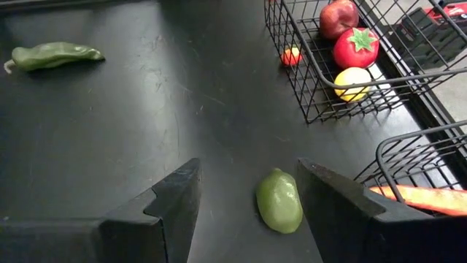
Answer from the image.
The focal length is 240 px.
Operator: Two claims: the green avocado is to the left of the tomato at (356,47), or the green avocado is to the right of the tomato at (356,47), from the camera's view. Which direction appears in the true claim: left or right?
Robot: left
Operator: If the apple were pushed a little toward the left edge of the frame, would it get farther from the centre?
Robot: no
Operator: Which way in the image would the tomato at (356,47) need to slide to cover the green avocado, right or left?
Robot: left
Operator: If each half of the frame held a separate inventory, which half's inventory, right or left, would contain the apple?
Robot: right
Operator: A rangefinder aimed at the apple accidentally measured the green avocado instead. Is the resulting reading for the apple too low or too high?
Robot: too low
